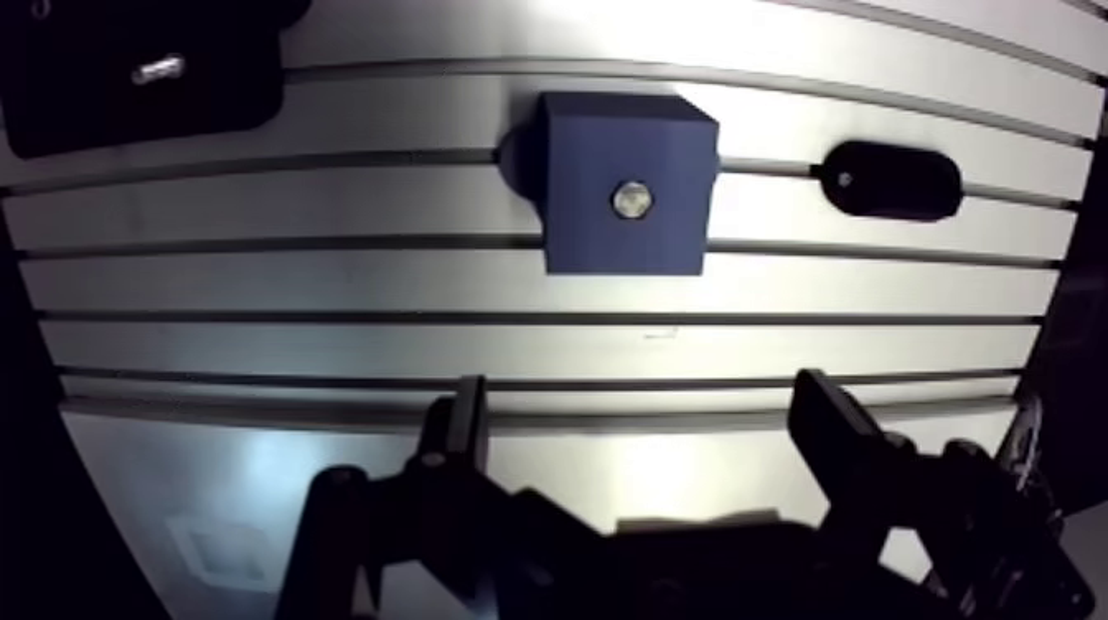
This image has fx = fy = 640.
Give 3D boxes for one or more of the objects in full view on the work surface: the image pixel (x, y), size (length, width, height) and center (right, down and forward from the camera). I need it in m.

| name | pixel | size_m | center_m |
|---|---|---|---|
| blue box | [665, 147] | [0.078, 0.076, 0.070] | [0.032, -0.068, 0.305] |
| black oval plastic part | [863, 178] | [0.096, 0.040, 0.032] | [0.201, -0.076, 0.332] |

